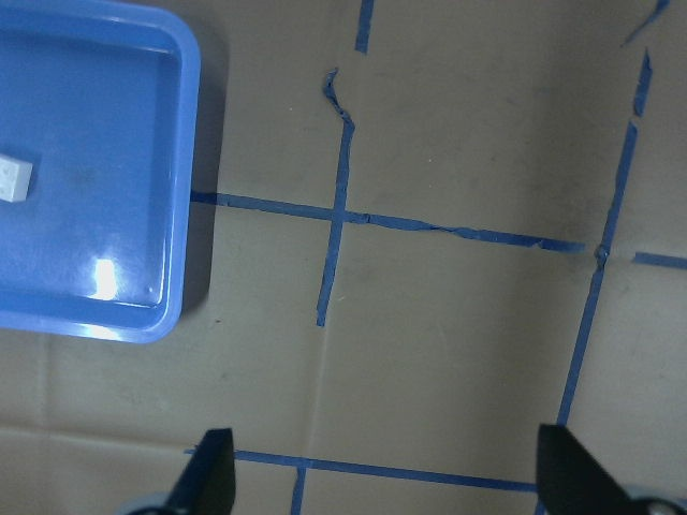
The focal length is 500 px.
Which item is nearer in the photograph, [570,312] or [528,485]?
[570,312]

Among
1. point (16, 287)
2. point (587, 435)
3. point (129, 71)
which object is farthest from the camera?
point (587, 435)

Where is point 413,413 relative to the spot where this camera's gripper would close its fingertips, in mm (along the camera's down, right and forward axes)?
(91, 50, 310)

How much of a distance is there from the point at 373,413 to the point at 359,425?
18 millimetres

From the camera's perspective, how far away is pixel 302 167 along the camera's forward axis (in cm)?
42.4

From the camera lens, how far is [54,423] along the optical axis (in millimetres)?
464

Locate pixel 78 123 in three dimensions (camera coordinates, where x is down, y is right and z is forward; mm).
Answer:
(-109, -226, 412)

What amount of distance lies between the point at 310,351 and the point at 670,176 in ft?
1.159

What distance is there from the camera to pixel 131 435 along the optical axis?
46.8cm

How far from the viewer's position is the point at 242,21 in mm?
400

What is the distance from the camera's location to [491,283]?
0.447m

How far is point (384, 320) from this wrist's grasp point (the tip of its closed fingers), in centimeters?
29.3

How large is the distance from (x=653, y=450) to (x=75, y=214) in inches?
22.89

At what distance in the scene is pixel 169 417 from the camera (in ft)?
1.526

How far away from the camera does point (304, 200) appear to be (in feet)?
1.408

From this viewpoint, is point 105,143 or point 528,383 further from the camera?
point 528,383

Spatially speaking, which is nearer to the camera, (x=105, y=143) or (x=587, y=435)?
(x=105, y=143)

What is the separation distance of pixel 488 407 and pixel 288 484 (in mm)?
207

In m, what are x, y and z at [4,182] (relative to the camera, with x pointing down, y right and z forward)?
(-0.058, -0.280, 0.401)

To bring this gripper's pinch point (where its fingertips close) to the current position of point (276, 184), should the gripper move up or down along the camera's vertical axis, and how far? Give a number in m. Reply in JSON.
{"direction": "up", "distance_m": 0.120}

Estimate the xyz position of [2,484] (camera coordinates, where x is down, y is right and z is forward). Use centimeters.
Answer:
(22.3, -33.6, 47.5)

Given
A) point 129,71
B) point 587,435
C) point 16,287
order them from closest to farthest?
point 129,71
point 16,287
point 587,435

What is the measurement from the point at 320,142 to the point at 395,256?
0.119 metres

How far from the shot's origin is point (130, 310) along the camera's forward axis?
436 millimetres

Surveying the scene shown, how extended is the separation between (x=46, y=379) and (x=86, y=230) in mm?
148

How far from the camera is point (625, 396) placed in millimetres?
470

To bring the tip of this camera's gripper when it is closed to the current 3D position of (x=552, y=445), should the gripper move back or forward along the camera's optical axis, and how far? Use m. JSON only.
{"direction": "back", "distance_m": 0.025}
